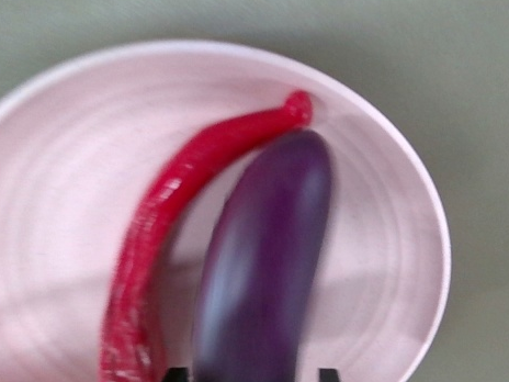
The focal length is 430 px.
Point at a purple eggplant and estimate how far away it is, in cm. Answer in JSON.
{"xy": [264, 249], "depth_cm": 14.2}
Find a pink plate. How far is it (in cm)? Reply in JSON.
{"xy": [37, 192], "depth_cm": 16.1}
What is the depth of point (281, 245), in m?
0.144
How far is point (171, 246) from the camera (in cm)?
18.4
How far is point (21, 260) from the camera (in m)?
0.172
